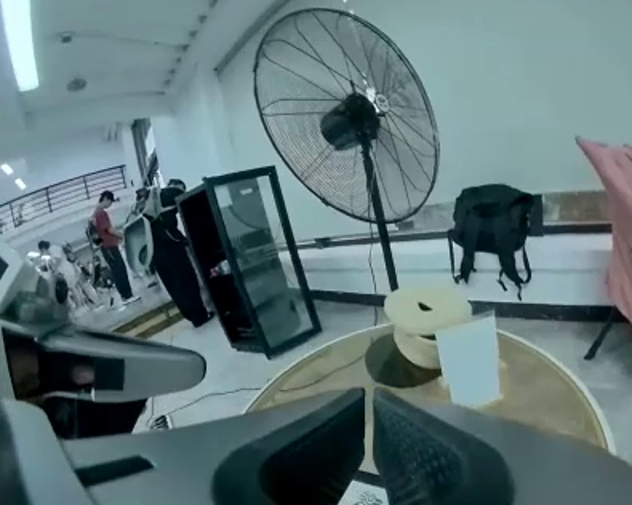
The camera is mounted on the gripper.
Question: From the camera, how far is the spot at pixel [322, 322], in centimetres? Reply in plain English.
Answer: Seen from the camera, the spot at pixel [322, 322] lies at a depth of 166.3 cm.

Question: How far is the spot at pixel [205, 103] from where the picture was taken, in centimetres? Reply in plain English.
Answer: From where the picture was taken, the spot at pixel [205, 103] is about 242.7 cm away.

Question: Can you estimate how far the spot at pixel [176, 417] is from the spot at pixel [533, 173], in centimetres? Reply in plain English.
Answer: A straight line from the spot at pixel [533, 173] to the spot at pixel [176, 417] would be 222.8 cm long.

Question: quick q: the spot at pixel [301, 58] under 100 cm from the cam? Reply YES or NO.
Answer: YES

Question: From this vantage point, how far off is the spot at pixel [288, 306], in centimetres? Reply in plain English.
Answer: Seen from the camera, the spot at pixel [288, 306] lies at a depth of 148.8 cm.

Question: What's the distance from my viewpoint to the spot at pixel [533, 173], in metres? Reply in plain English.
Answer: The distance between the lens and the spot at pixel [533, 173] is 0.873 m.

